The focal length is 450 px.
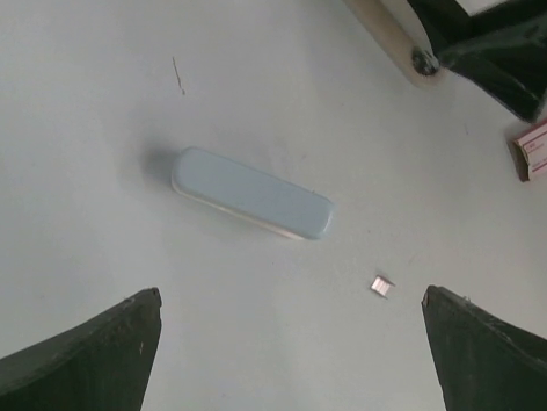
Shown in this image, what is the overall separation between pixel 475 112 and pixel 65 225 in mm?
332

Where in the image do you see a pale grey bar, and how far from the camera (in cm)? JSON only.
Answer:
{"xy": [252, 193], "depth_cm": 27.8}

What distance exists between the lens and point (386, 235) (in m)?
0.36

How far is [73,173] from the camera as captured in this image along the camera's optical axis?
0.29 m

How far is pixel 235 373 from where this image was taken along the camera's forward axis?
31.8 centimetres

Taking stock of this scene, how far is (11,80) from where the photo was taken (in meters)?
0.28

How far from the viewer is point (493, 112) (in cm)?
39.0

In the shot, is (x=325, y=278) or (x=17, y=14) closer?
(x=17, y=14)

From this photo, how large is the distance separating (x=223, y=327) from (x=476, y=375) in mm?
232

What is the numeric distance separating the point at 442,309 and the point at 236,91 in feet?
0.77

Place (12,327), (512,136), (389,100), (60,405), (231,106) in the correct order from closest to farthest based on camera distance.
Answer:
(60,405)
(12,327)
(231,106)
(389,100)
(512,136)

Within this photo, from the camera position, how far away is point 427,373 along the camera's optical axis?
1.201 ft

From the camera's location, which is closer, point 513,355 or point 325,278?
point 513,355

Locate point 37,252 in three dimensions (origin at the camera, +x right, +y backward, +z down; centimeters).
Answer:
(-14.5, -28.3, 2.9)

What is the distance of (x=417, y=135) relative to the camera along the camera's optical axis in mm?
367

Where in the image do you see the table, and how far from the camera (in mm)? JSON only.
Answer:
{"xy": [37, 125], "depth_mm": 285}

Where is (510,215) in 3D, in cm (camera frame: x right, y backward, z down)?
(21.3, -39.5, 0.9)

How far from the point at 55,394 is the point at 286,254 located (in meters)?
0.25

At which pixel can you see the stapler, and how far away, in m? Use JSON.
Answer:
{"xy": [387, 23], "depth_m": 0.347}

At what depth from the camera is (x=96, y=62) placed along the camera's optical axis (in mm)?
296
